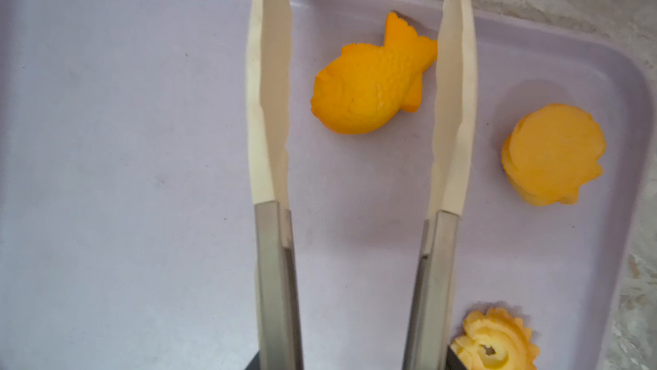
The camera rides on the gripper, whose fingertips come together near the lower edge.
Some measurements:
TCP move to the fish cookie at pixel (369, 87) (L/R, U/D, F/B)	Left by 0.0 inches; up by 2.9 inches; forward by 2.5 inches.
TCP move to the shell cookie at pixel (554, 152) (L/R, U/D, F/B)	Right by 3.2 inches; up by 1.9 inches; forward by 2.2 inches.
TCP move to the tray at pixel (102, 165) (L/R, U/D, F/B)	Left by 5.1 inches; up by 1.5 inches; forward by 2.6 inches.
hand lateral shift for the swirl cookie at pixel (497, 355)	Right by 2.6 inches.
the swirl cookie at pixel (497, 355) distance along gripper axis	1.2 inches.
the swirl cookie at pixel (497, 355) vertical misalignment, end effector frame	Down by 1.6 inches.
